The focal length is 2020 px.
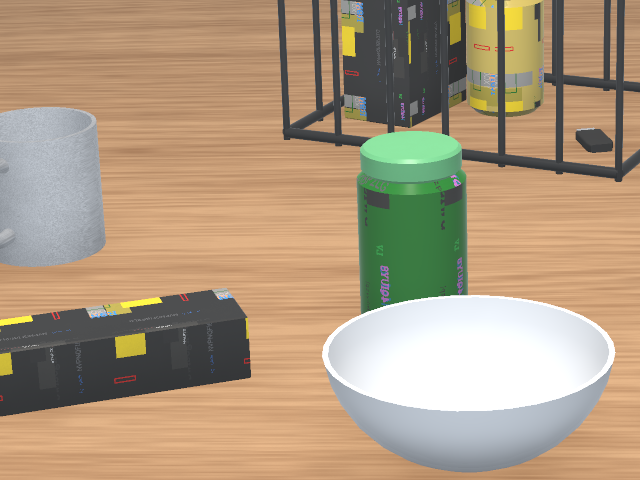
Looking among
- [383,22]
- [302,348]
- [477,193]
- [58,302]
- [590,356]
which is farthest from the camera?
[383,22]

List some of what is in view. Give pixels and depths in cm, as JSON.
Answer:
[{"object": "jar", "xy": [411, 218], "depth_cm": 117.7}]

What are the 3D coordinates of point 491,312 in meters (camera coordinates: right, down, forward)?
(0.095, 0.040, 1.121)

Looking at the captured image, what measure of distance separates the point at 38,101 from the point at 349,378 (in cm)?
71.8

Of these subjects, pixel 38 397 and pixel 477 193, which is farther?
pixel 477 193

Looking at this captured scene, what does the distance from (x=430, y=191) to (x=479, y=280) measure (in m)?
0.137

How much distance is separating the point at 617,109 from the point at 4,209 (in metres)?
0.443

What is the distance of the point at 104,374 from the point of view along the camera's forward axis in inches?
44.73

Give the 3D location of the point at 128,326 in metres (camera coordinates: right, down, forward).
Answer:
(-0.108, 0.049, 1.143)

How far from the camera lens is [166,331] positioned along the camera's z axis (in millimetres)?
1139

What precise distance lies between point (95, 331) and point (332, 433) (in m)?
0.150

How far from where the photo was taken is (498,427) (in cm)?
98.9

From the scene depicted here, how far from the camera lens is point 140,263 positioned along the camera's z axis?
4.418 ft

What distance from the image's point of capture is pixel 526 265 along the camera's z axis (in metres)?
1.317

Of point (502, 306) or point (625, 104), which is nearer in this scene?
point (502, 306)

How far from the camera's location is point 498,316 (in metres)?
1.120

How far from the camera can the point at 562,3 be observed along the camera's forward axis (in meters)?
1.445

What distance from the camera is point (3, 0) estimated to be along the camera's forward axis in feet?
6.840
